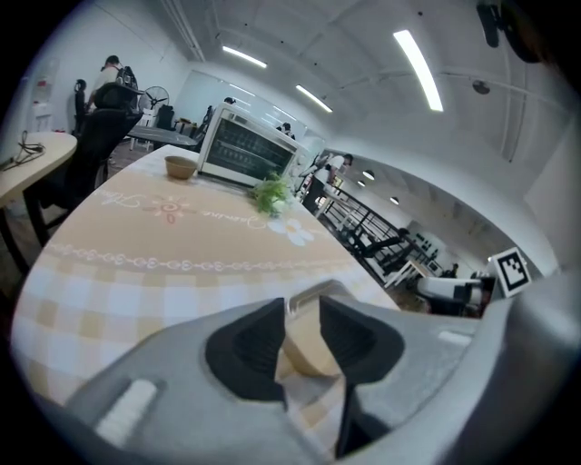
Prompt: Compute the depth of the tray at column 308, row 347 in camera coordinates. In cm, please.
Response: 15.5 centimeters

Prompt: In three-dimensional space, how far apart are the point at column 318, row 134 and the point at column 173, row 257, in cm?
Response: 553.6 centimeters

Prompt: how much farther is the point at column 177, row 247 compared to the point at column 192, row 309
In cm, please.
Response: 5.3 centimeters

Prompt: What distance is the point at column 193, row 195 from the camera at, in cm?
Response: 31.8 centimeters

